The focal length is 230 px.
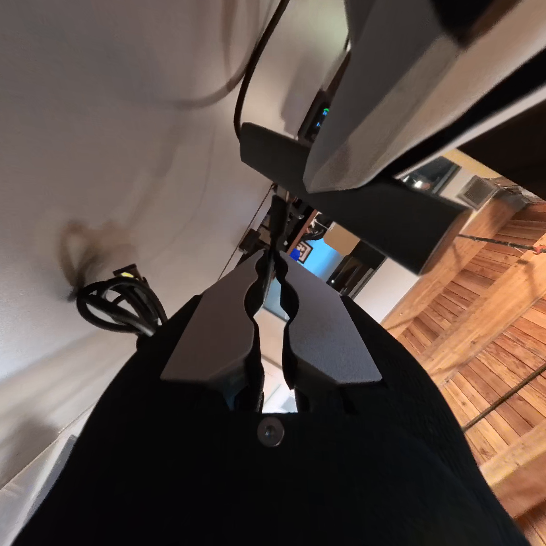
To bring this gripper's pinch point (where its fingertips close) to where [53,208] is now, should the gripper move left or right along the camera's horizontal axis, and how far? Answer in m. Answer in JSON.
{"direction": "left", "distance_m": 0.078}

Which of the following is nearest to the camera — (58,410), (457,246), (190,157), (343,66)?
(190,157)

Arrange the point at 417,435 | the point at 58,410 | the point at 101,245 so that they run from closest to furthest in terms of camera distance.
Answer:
the point at 417,435
the point at 101,245
the point at 58,410

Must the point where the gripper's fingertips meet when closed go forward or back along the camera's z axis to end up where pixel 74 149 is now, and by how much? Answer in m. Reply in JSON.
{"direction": "back", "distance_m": 0.076}

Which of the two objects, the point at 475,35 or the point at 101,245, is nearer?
the point at 475,35

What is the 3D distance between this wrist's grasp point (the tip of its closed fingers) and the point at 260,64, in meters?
0.128

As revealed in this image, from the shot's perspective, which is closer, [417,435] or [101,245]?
[417,435]

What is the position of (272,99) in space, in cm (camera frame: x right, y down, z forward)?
(0.0, -15.9, 21.0)

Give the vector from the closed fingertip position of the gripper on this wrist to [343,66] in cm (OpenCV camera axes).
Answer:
(14.1, -39.7, 30.2)

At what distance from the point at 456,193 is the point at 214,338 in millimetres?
4522

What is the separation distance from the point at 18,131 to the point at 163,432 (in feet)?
0.283

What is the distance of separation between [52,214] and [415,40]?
113 millimetres

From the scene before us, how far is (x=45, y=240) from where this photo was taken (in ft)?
0.284

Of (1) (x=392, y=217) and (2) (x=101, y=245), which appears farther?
(2) (x=101, y=245)

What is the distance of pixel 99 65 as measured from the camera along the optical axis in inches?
2.74

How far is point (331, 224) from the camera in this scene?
170.5 cm

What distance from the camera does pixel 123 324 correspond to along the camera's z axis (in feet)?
0.436

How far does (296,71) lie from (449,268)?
14.545 feet

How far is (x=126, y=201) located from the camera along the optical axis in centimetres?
11.4

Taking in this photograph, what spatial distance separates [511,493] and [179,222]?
2.929 metres

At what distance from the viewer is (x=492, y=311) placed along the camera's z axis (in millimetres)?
2573

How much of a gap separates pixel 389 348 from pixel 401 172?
56mm

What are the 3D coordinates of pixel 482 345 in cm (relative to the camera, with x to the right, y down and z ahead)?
(245.1, 85.5, 268.4)

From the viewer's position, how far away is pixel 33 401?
0.140m

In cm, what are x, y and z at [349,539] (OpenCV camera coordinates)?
(1.2, 4.3, 3.7)

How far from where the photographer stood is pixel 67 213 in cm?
8.9

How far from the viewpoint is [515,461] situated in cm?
166.8
